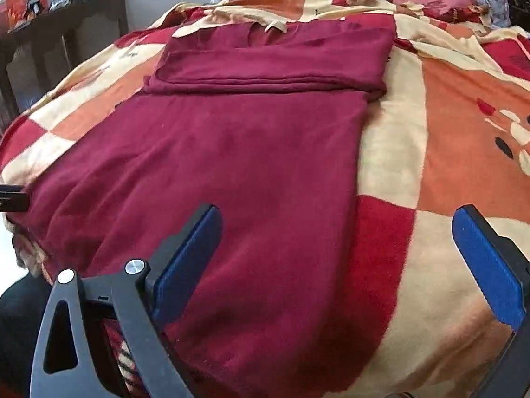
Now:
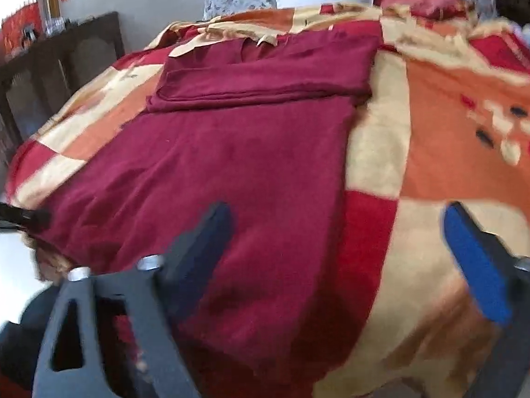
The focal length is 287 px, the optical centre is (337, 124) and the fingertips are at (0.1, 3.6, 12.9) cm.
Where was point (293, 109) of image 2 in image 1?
[301, 101]
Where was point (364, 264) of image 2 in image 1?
[378, 281]
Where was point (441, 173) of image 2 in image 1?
[459, 182]
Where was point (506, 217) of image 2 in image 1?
[524, 235]
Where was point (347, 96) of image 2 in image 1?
[359, 91]
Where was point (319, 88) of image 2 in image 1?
[329, 80]
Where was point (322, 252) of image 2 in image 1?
[331, 265]
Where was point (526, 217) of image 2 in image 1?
out of view
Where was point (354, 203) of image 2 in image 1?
[367, 210]
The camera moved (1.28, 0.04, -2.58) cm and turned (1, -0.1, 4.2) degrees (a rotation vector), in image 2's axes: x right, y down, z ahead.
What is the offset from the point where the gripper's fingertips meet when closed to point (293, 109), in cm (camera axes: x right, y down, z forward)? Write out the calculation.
Match in image 1: (301, 101)
Lens distortion: small
With the camera's turn undone = (301, 101) rotated by (-1, 0.1, -4.2) degrees = (300, 109)
Disparity in x = 300 − 293 = 7 px, too small to triangulate
Depth ≈ 35.3 cm
Right of the camera = (x − centre x) × depth / focal length = (293 − 337) × 35.3 / 287 = -5.4 cm
Down from the camera = (y − centre y) × depth / focal length = (109 − 124) × 35.3 / 287 = -1.8 cm
From the fingertips = (right, down, depth) − fingertips = (-5.4, -1.8, 35.3) − (0.1, 3.6, 12.9) = (-5.5, -5.4, 22.4) cm
Between the fingers? no
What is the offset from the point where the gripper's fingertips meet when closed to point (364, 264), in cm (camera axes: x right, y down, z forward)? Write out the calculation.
Match in image 1: (378, 281)
Lens distortion: too large to triangulate
Depth ≈ 17.1 cm
Right of the camera ≈ 1.8 cm
Down from the camera ≈ 9.1 cm
From the fingertips = (right, down, depth) − fingertips = (1.8, 9.1, 17.1) − (0.1, 3.6, 12.9) = (1.7, 5.5, 4.2) cm
Between the fingers? no
